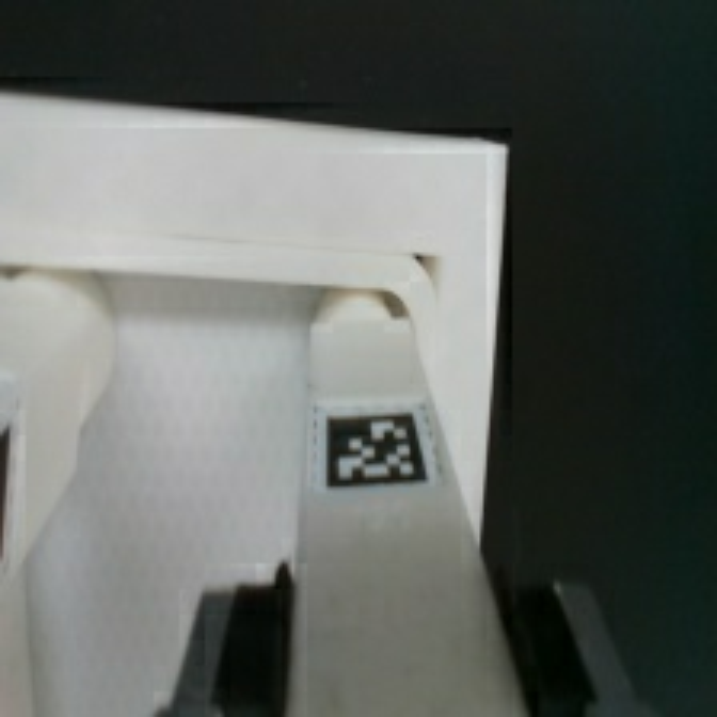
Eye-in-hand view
Query: For this image, determine the depth of pixel (x=59, y=267).
Result: 15.4 centimetres
Query: How far does the camera sit from pixel (x=27, y=398)?
Result: 12.4 centimetres
Query: Find which of pixel (x=324, y=372) and pixel (x=11, y=308) lies farther from the camera.
Result: pixel (x=11, y=308)
Query: From pixel (x=11, y=308), how far is pixel (x=331, y=46)?
Result: 10.9 centimetres
Query: What distance separates pixel (x=331, y=46) from the camera?
Result: 17.9 centimetres
Query: i need the depth for pixel (x=568, y=497)
Result: 21.7 centimetres
Query: Say the depth of pixel (x=596, y=94).
Result: 19.2 centimetres
Query: What's the length of the vector from pixel (x=59, y=267) to pixel (x=568, y=497)?
Result: 19.7 centimetres
